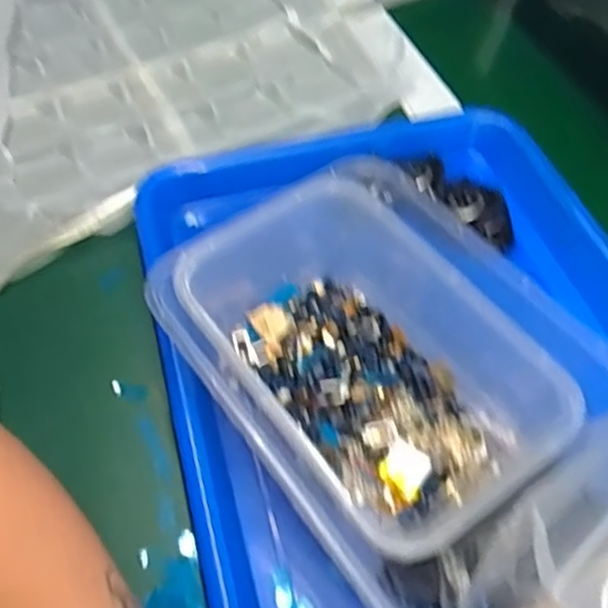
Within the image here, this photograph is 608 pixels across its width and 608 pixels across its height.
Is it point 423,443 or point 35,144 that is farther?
point 35,144

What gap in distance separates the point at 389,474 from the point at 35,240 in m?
0.239

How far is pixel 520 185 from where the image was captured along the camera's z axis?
1.514 ft

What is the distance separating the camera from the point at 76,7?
1.803 ft

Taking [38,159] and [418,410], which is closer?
[418,410]

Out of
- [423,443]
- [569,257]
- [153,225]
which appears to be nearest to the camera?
[423,443]

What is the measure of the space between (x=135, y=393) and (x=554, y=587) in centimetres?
22.7

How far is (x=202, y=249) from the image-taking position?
1.097ft

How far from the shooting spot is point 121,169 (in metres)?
0.439

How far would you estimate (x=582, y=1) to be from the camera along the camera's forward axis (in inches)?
33.98

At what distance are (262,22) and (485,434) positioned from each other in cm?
36.5

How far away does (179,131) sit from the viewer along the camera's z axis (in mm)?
475

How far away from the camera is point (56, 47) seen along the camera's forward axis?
0.529 metres

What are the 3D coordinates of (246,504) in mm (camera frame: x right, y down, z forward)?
(-26, 89, 320)

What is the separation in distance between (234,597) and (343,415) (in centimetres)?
9.4

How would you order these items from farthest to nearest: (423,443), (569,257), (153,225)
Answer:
(569,257) > (153,225) > (423,443)

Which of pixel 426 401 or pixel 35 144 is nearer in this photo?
pixel 426 401

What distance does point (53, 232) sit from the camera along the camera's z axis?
0.404 metres

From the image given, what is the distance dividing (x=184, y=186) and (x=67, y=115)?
4.99 inches

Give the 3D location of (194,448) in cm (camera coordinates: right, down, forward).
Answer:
(-5.0, 6.5, 32.4)

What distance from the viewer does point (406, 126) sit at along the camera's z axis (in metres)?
0.452

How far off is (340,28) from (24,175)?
25.3 cm

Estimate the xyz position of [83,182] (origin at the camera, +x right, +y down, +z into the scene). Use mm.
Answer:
(-141, -78, 437)
